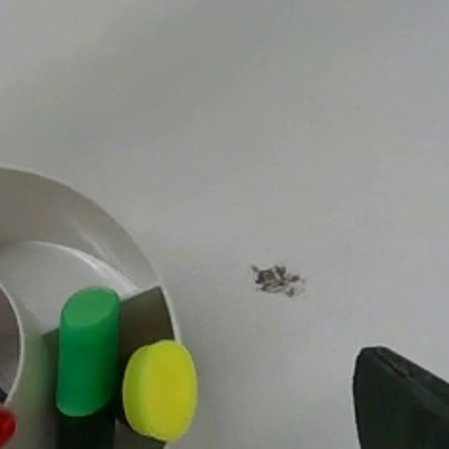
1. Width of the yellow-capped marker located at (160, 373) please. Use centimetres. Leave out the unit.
2.0
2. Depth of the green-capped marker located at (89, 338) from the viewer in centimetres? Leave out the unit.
21.9
